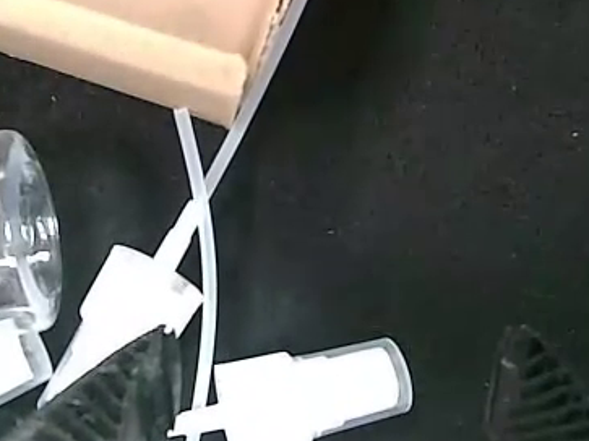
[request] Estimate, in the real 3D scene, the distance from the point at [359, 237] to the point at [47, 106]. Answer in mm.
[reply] 79
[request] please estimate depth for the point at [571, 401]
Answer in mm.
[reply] 109
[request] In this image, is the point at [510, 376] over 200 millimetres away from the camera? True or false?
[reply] False
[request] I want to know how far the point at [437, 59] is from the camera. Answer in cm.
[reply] 17.8
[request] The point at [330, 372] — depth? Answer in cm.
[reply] 16.8
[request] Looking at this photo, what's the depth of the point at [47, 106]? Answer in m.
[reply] 0.167
